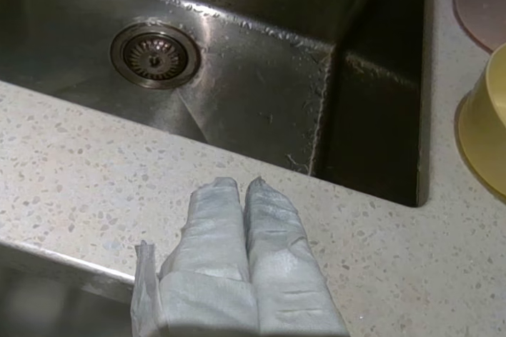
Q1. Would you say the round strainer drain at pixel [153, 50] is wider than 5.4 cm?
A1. Yes

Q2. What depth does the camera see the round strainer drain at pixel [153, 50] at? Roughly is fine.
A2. Approximately 61 cm

